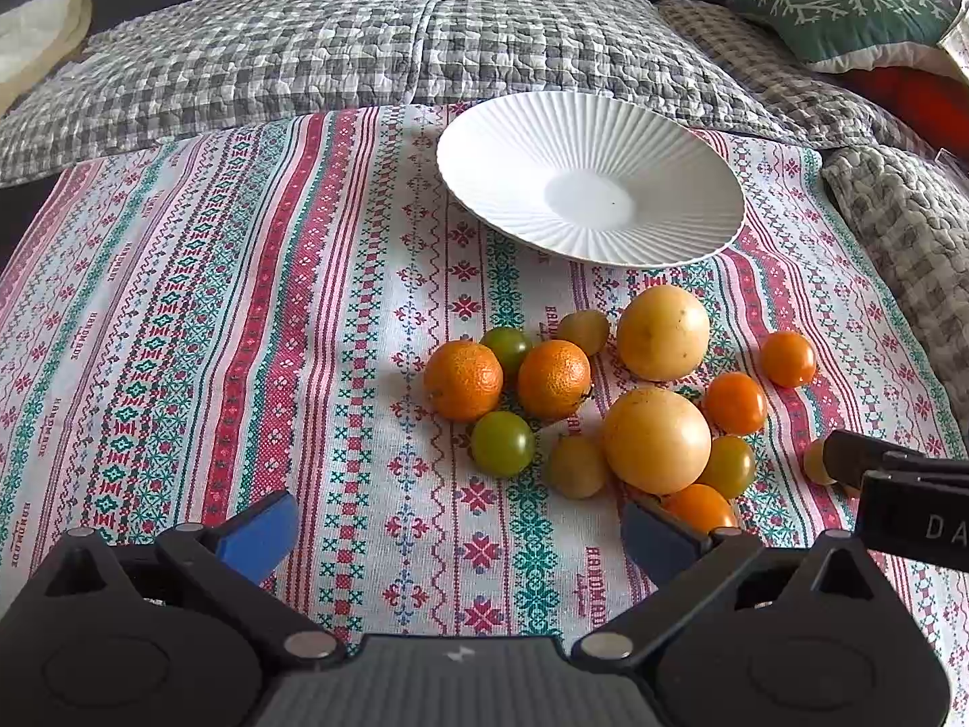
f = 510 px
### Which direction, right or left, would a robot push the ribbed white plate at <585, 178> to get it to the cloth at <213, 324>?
left

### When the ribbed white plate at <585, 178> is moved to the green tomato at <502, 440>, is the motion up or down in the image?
down

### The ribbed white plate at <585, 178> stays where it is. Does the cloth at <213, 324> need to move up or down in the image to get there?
up

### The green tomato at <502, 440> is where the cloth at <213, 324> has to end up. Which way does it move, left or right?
right

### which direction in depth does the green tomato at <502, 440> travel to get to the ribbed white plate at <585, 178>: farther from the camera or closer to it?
farther

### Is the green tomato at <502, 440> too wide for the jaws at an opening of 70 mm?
nope

